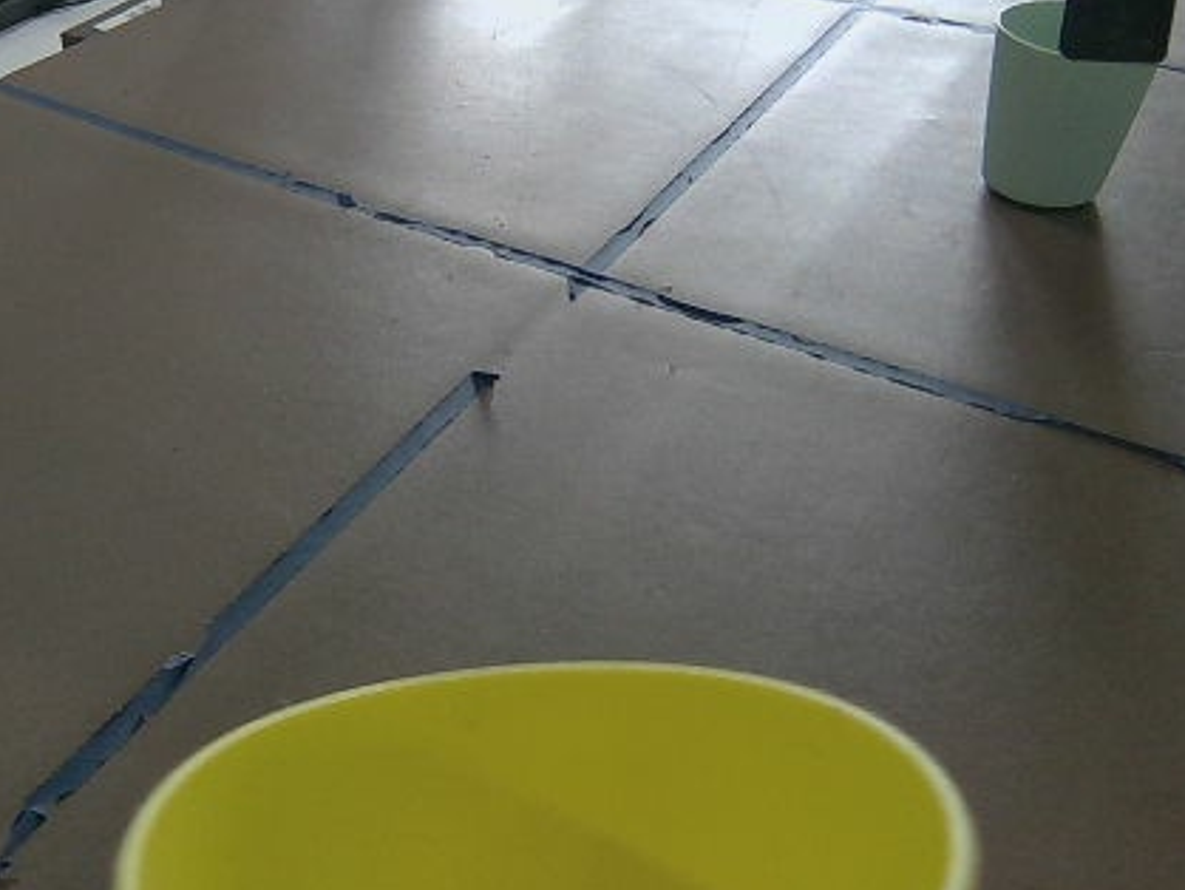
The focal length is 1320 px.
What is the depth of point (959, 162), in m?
0.695
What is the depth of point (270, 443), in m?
0.506
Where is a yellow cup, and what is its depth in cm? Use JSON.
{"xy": [531, 851], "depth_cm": 15.8}
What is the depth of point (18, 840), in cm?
36.5
